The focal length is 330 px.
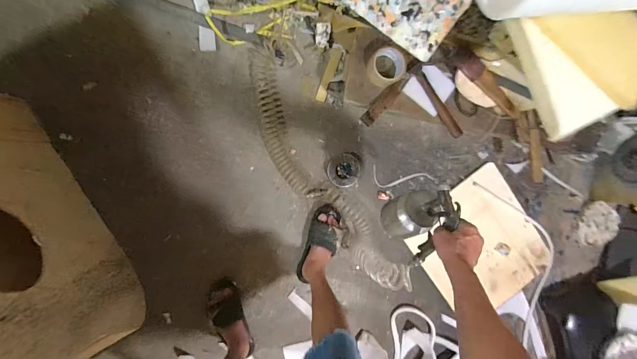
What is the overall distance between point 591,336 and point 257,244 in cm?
117.3

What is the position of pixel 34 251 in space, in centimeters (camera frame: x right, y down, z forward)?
(-68.3, 17.3, 79.6)

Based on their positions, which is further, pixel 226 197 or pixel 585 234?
pixel 585 234

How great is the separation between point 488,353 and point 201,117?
98.9 centimetres

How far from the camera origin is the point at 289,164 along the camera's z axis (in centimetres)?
109.7

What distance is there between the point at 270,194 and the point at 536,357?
1.202 meters

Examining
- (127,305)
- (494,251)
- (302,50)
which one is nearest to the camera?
(127,305)

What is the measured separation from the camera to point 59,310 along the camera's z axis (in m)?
0.720

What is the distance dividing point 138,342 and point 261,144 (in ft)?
2.713

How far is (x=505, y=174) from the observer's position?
118.9 centimetres

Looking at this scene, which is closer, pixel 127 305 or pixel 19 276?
pixel 19 276

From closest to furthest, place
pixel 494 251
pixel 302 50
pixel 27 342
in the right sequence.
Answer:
pixel 27 342, pixel 302 50, pixel 494 251

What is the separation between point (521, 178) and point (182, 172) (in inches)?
47.48

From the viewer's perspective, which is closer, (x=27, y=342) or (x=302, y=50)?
(x=27, y=342)

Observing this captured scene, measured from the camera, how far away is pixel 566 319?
1.171 meters

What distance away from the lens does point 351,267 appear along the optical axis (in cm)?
116.0

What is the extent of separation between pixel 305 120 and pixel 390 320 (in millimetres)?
776

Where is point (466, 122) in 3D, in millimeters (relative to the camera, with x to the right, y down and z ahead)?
(444, -171, 992)

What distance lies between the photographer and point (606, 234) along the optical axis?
4.055ft

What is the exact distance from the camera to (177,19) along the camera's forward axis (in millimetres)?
1068

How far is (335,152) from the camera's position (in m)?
1.110

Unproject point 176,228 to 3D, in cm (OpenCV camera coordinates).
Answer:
(-49.1, 17.1, 114.5)

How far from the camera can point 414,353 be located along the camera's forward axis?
3.930 feet
